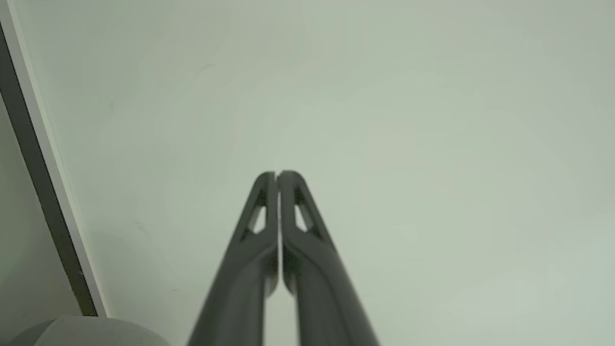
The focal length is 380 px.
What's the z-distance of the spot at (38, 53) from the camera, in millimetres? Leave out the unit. 572
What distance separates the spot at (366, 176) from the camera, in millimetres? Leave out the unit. 746
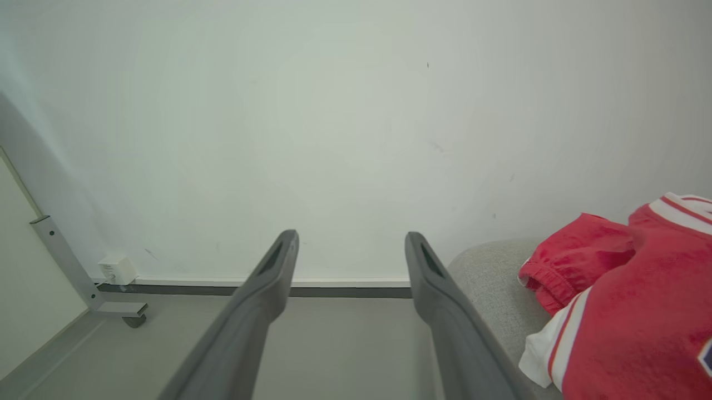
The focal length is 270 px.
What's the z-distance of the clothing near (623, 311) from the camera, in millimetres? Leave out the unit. 170
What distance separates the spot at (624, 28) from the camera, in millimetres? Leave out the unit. 428
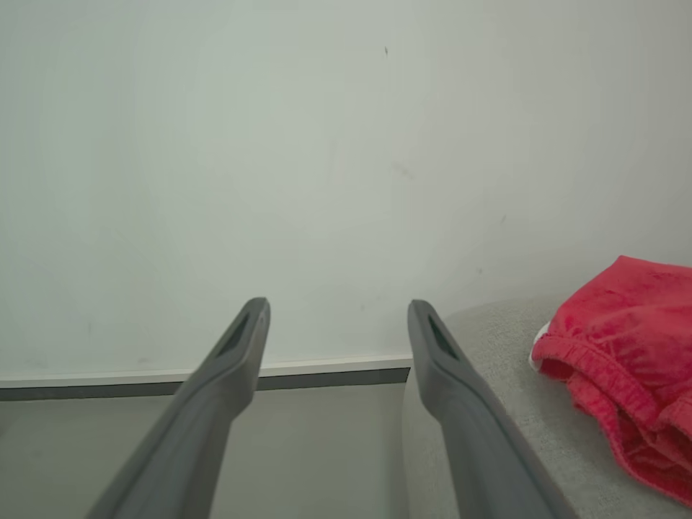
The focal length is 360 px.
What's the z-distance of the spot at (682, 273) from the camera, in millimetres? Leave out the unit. 215
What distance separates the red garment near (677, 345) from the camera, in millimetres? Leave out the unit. 171
